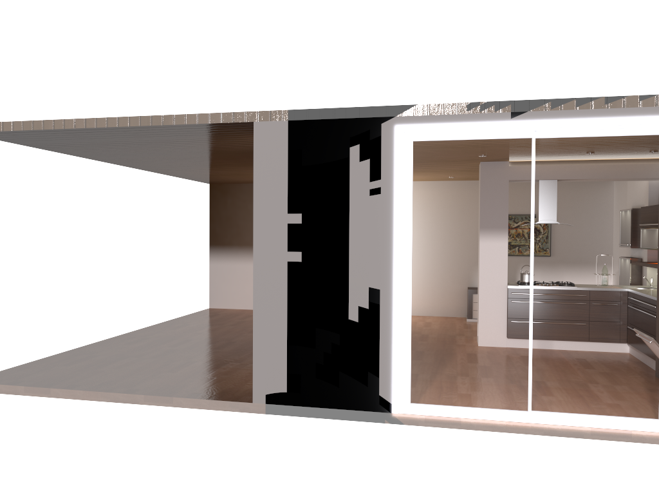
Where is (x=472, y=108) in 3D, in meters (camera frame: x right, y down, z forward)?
(1.25, -1.22, 5.02)

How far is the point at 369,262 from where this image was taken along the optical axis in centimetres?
524

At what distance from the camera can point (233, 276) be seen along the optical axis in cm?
1232

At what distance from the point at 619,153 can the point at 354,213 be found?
4.24m

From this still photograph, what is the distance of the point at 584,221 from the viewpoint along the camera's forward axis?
35.4ft

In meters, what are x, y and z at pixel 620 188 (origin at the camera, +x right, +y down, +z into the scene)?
(5.23, -1.06, 10.26)

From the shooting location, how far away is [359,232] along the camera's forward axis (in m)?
5.26

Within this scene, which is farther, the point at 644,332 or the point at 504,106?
the point at 644,332

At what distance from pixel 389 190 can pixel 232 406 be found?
8.44ft

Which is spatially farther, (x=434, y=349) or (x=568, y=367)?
(x=434, y=349)

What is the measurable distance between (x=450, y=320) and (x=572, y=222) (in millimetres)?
2951

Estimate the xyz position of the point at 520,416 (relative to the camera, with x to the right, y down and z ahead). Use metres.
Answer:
(1.68, 1.48, 5.01)

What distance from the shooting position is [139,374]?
6583mm

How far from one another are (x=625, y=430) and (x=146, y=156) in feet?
21.6

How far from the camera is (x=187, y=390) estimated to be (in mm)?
5922

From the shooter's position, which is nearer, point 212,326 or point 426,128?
point 426,128

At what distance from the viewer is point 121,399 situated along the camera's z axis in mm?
5813

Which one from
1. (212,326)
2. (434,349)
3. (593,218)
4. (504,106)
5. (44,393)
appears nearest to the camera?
(504,106)

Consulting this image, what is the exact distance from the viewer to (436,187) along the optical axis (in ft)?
37.3

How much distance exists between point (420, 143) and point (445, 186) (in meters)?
4.81

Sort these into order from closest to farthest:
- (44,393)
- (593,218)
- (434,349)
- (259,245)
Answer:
(259,245)
(44,393)
(434,349)
(593,218)

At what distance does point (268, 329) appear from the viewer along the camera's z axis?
5.46 m

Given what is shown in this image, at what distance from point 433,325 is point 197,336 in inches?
163
